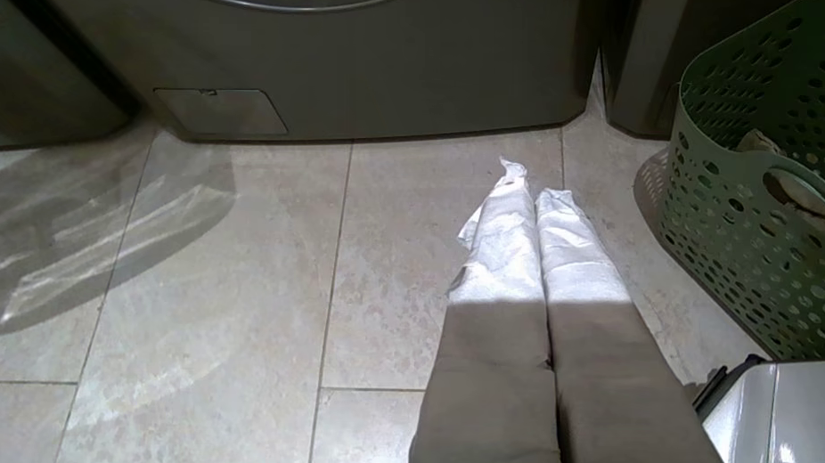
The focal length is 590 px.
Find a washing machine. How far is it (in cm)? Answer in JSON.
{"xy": [338, 20], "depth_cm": 67.4}
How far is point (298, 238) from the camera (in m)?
0.856
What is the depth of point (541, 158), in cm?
90.2
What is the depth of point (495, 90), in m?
0.816
